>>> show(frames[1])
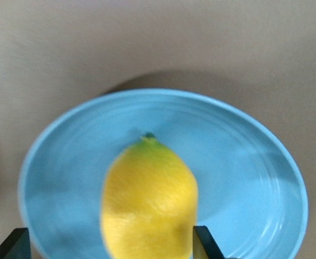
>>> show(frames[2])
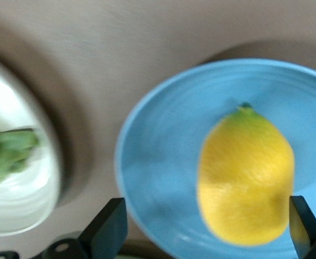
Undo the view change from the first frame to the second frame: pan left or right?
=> Right
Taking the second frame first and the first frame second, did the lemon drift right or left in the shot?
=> Left
